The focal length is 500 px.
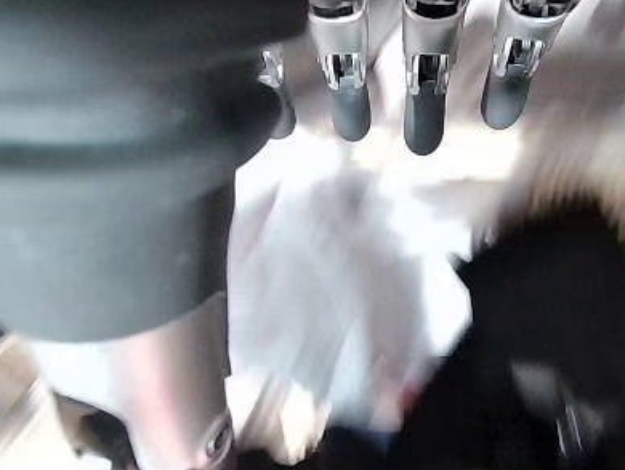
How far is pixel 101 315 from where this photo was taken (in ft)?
0.238

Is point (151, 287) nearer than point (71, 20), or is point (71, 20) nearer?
point (71, 20)

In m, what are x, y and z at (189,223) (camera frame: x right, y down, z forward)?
(-0.016, -0.001, 0.067)

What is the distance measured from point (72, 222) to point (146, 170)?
11 millimetres

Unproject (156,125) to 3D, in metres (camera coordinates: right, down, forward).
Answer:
(-0.016, -0.011, 0.057)

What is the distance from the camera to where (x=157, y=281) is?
7.1 centimetres

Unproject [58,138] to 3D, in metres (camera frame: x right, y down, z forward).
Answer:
(-0.026, -0.010, 0.055)

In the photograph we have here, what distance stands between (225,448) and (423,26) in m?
0.111

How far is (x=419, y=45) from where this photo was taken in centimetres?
13.9

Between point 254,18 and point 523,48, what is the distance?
94 mm

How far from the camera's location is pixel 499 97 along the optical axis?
0.471 feet

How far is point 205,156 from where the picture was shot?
0.199 ft

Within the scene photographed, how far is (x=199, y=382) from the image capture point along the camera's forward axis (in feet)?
0.279

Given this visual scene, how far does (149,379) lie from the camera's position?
0.264 ft

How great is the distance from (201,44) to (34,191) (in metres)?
0.024

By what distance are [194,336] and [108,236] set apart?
23 millimetres

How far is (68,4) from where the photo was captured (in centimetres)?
4.7

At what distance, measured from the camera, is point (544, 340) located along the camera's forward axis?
0.524 ft
